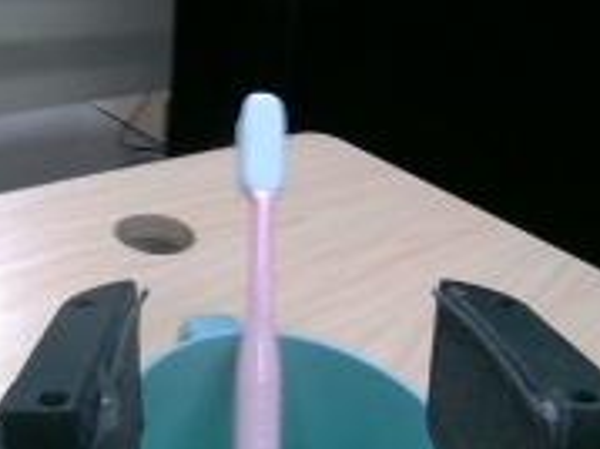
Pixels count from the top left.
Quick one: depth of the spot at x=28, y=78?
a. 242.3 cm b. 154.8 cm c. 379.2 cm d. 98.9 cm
b
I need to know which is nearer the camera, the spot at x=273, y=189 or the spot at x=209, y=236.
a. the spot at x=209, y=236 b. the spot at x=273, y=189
b
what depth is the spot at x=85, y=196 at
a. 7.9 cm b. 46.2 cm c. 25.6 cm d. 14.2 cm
b
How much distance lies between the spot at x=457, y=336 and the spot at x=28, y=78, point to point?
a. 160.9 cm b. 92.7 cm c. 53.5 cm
a
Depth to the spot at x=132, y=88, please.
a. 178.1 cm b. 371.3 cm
a
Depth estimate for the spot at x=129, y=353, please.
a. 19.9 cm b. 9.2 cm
b
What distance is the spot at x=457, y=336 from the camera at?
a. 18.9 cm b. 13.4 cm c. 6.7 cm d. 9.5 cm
d
